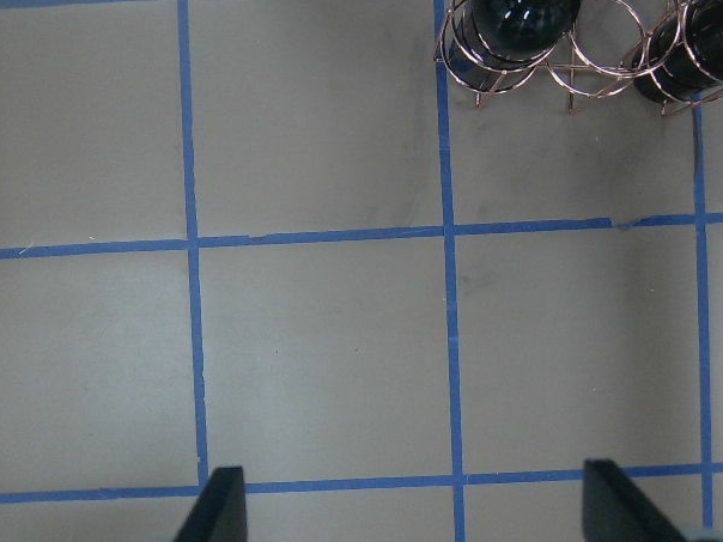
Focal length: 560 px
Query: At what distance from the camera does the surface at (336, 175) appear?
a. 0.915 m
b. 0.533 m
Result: b. 0.533 m
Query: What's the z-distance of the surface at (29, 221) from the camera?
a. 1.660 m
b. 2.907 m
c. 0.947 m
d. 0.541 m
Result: d. 0.541 m
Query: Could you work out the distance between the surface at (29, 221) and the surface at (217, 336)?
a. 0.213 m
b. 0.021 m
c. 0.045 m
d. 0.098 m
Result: a. 0.213 m
